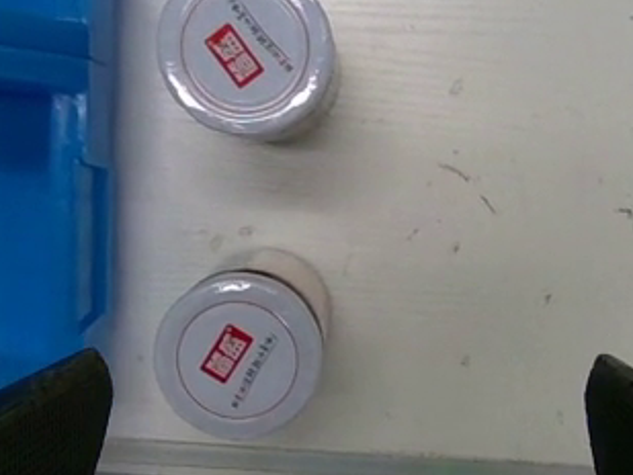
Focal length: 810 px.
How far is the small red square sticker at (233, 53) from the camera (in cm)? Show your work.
Actual size ≈ 2.1 cm
Opposite edges: (217, 31), (253, 81)
Size in the image = √((253 - 217)² + (81 - 31)²) = 62 px
Distance from the camera = focal length × actual size / size in the image = 810 × 2.1 / 62 = 27.4 cm
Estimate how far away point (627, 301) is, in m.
0.39
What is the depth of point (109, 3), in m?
0.34
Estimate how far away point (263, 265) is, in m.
0.34
